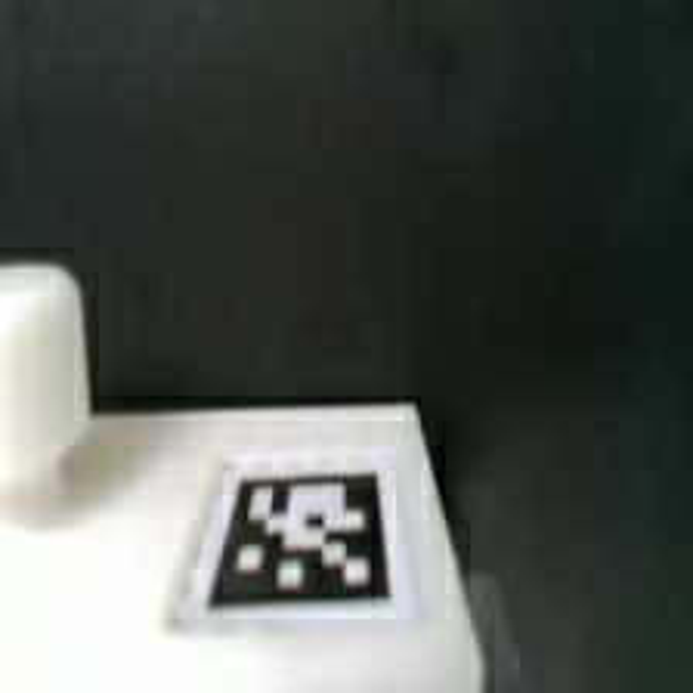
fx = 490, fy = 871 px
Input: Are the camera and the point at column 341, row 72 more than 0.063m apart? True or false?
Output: true
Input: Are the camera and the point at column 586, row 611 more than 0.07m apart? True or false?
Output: true
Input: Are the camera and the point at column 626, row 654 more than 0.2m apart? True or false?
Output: false
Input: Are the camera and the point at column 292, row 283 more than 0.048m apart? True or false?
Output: true
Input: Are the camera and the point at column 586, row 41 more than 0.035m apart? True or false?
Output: true
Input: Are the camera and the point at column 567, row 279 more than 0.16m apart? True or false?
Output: false
